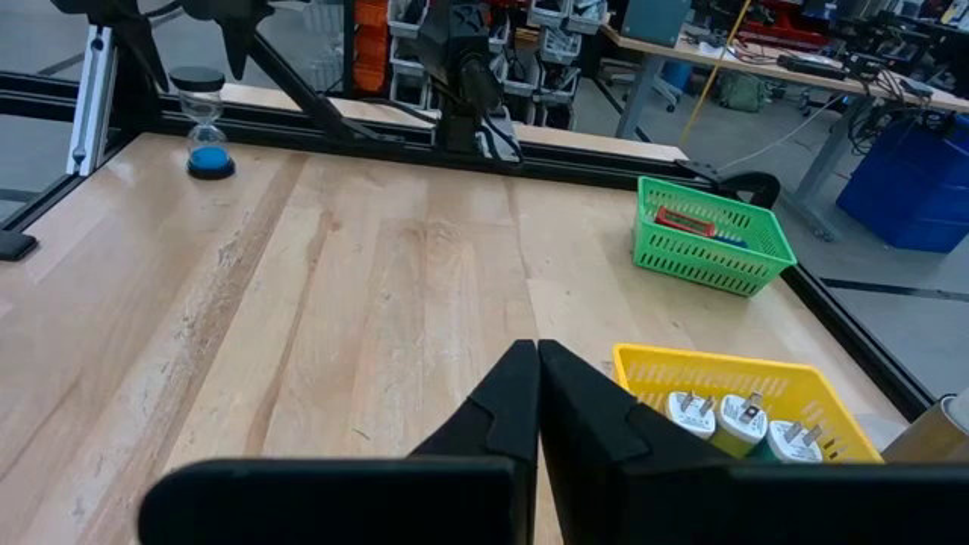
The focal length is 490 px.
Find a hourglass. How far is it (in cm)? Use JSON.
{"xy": [197, 80], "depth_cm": 44.6}
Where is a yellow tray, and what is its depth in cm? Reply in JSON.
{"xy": [657, 371], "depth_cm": 33.2}
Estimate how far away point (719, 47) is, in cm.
208.8
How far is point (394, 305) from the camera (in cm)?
39.9
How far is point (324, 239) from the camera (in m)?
0.452
